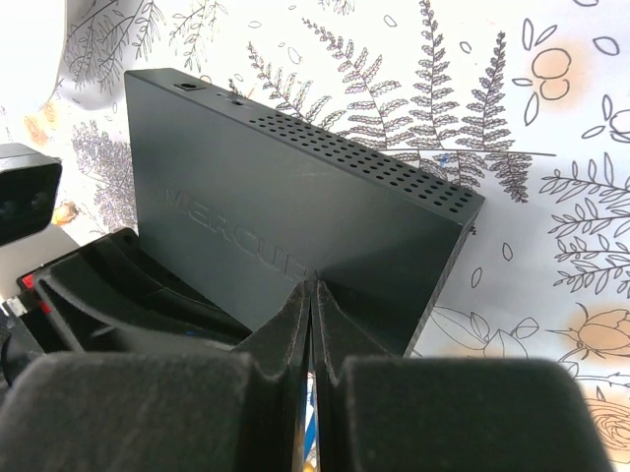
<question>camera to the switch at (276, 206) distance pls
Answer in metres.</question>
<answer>roughly 0.148 m</answer>
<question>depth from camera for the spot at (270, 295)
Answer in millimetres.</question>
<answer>roughly 173 mm</answer>
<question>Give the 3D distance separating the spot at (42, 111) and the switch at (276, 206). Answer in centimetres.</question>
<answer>roughly 24.8 cm</answer>
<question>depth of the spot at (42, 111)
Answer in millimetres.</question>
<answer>roughly 285 mm</answer>
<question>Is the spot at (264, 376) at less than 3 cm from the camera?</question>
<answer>no</answer>
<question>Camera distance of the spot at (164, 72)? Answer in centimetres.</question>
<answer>roughly 17.5 cm</answer>
